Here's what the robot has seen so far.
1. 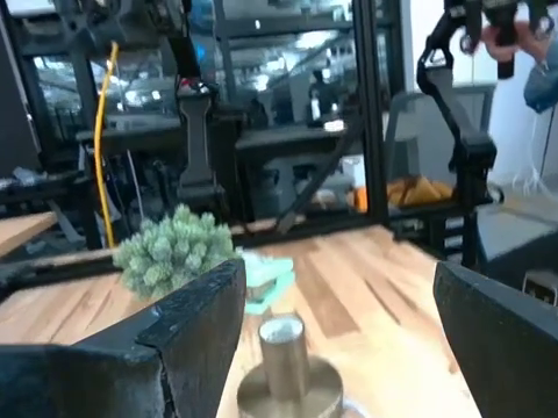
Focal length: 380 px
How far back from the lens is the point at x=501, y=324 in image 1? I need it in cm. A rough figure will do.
7 cm
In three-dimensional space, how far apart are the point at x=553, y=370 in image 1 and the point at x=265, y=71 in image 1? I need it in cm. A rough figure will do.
317 cm
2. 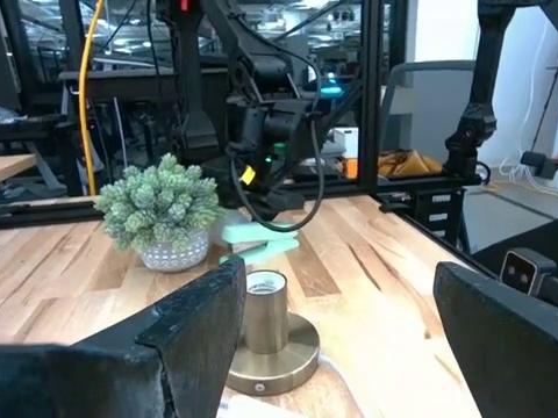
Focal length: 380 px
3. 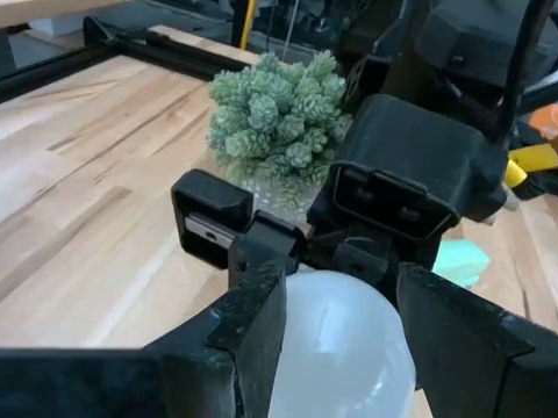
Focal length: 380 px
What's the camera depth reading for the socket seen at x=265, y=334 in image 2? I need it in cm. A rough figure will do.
30 cm
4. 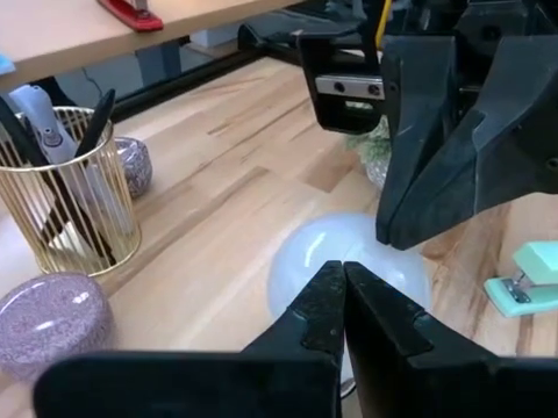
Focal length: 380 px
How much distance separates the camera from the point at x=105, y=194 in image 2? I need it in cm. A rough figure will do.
44 cm
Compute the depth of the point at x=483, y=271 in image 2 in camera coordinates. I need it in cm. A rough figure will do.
45 cm
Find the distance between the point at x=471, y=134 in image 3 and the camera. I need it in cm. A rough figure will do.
14 cm
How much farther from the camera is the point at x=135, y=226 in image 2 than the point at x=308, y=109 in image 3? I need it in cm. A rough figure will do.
15 cm
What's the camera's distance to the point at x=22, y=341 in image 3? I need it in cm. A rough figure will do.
23 cm
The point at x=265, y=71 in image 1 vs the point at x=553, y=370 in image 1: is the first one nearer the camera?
No
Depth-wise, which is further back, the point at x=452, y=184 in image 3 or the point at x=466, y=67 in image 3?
The point at x=466, y=67 in image 3
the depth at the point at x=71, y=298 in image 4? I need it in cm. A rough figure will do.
22 cm
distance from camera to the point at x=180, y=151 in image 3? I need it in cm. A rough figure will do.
40 cm
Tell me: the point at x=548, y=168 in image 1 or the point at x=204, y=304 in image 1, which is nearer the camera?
The point at x=204, y=304 in image 1
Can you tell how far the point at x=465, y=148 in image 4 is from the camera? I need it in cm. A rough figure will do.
13 cm
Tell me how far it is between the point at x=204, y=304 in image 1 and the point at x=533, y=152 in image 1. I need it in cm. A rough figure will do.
374 cm
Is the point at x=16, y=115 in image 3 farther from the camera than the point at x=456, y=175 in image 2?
No
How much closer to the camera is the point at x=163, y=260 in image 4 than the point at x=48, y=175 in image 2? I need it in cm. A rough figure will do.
191 cm
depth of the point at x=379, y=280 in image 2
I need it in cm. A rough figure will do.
45 cm
